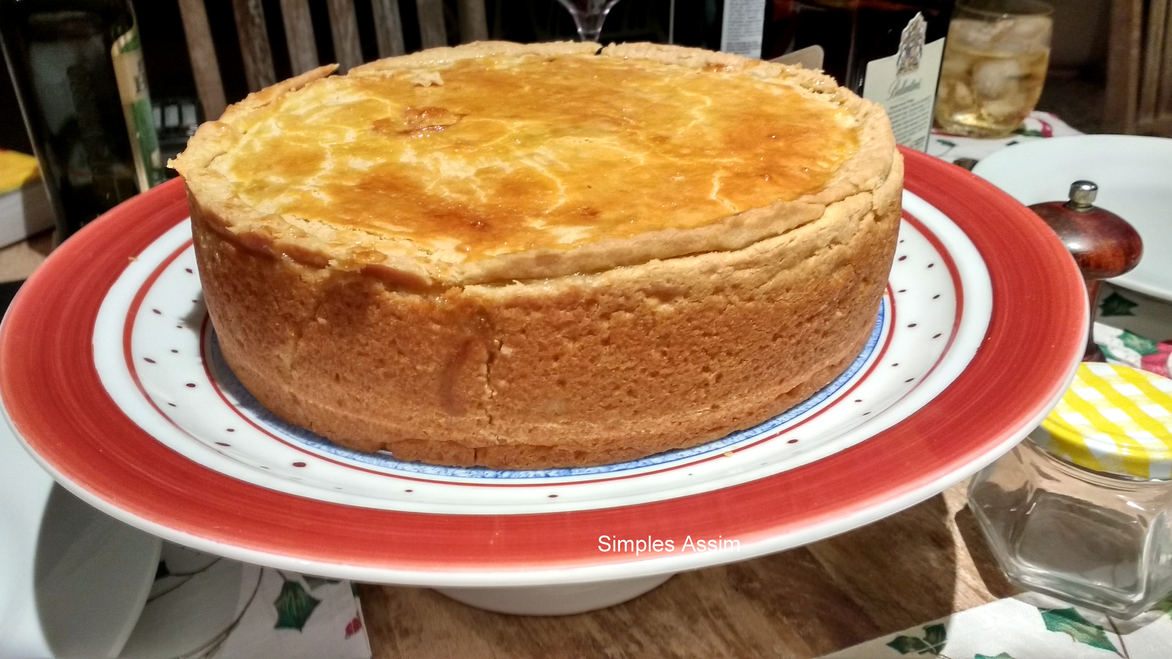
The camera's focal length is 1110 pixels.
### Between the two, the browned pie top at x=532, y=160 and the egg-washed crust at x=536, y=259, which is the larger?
the browned pie top

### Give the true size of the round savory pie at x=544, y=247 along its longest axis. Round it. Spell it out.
twenty-four centimetres

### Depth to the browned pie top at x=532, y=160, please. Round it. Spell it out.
forty-one centimetres

